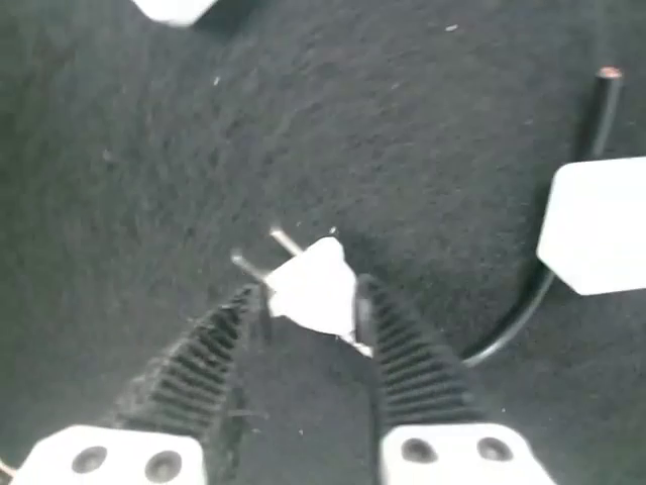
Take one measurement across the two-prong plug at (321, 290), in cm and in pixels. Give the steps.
Real size: about 2.4 cm
Opposite edges: (285, 316), (352, 269)
Size in pixels = sqrt((352 - 285)^2 + (316 - 269)^2) = 82 px
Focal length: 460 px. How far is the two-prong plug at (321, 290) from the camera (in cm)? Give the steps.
Distance = focal length * real size / size in pixels = 460 * 2.4 / 82 = 13.5 cm
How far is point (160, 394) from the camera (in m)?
0.09
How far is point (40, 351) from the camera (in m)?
0.15
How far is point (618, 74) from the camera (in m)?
0.12
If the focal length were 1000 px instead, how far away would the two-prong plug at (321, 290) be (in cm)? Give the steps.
Distance = focal length * real size / size in pixels = 1000 * 2.4 / 82 = 29.3 cm
